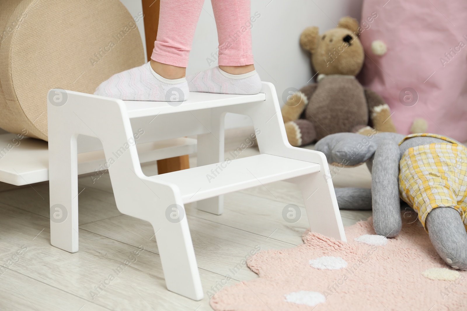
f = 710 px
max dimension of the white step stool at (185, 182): 0.43 m
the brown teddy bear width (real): 0.25 m
